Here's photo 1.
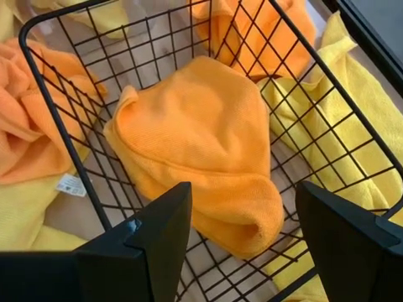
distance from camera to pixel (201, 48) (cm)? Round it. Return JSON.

{"value_cm": 38}

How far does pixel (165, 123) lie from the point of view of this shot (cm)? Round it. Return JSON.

{"value_cm": 29}

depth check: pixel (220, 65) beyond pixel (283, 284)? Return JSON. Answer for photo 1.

{"value": true}

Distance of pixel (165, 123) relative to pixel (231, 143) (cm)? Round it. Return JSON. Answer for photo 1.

{"value_cm": 7}

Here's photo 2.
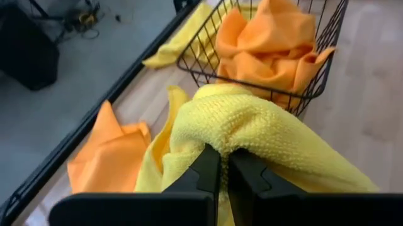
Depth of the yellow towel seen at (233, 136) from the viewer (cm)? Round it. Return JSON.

{"value_cm": 9}

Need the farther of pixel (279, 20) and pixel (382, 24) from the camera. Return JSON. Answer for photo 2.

{"value": "pixel (382, 24)"}

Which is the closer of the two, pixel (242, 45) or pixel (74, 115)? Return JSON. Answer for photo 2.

{"value": "pixel (242, 45)"}

